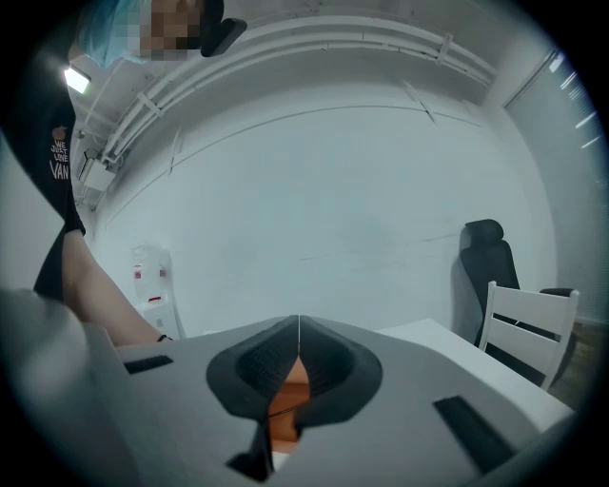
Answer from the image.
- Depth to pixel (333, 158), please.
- 812 millimetres
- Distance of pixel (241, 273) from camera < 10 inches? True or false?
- False
